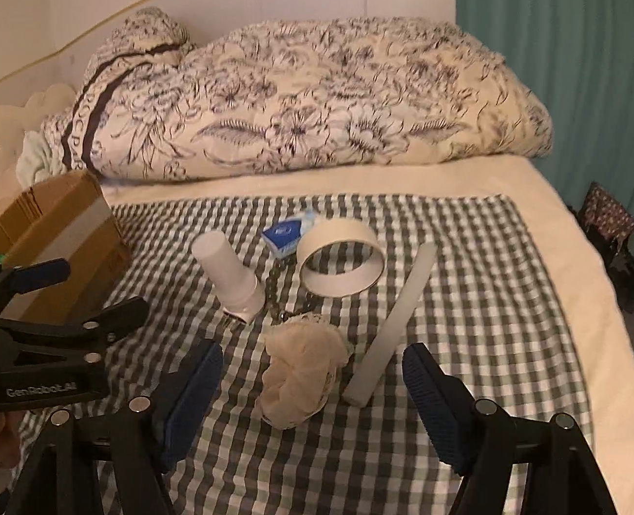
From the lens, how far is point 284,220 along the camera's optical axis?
0.372m

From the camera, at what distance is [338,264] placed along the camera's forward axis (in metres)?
0.333

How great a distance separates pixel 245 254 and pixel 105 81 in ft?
1.879

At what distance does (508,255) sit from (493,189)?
0.538 ft

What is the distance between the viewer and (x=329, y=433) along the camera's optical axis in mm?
200

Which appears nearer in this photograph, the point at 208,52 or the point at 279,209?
the point at 279,209

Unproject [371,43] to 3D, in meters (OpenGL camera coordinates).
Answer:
(0.124, 0.488, -0.550)

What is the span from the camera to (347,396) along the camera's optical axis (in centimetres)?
21.9

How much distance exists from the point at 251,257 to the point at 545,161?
1.477m

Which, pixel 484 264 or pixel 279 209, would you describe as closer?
pixel 484 264

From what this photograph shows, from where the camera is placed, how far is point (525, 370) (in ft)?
0.668

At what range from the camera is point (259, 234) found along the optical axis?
0.394m

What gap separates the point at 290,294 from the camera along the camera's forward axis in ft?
1.025

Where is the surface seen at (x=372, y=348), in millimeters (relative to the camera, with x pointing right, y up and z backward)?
(48, -78, -250)

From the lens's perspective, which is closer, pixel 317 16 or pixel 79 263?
pixel 79 263

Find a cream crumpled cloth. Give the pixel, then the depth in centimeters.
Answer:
[302,372], 21.1 centimeters

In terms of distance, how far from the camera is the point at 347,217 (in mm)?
378

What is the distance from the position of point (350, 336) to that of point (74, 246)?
0.325 m
